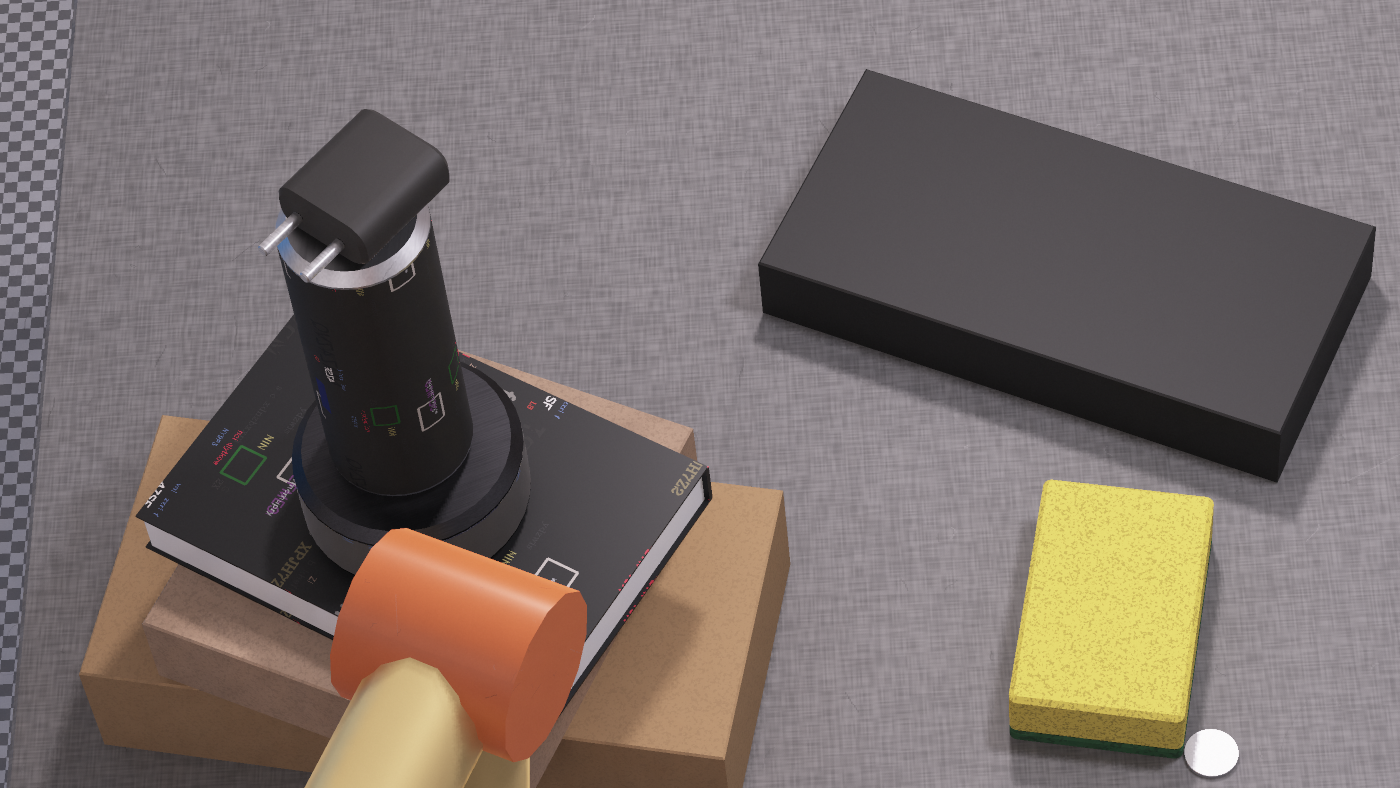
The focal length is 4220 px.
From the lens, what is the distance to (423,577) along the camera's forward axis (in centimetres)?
123.3

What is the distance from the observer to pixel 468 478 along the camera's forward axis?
1.52m

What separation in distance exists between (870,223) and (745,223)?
0.07m

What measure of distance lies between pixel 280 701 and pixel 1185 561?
0.35 meters

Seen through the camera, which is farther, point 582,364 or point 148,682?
point 582,364

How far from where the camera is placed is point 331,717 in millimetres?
1561

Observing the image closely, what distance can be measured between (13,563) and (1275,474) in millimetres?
1003

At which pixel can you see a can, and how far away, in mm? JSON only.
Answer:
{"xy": [382, 360], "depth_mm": 1450}

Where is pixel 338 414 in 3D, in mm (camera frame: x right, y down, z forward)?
(-127, 7, 1484)

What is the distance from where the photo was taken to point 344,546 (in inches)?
60.09

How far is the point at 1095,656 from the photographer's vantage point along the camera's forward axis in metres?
1.60

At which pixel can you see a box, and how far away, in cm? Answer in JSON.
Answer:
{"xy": [1069, 273], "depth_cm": 169.9}

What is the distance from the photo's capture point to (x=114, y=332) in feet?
5.78

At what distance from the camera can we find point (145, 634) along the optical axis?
1573mm

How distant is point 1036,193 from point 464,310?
24.2cm

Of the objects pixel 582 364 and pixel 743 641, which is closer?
pixel 743 641

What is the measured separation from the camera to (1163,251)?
5.585 feet

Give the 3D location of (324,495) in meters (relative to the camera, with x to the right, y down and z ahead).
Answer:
(-0.136, 0.037, 1.525)

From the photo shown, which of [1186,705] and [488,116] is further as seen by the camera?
[488,116]
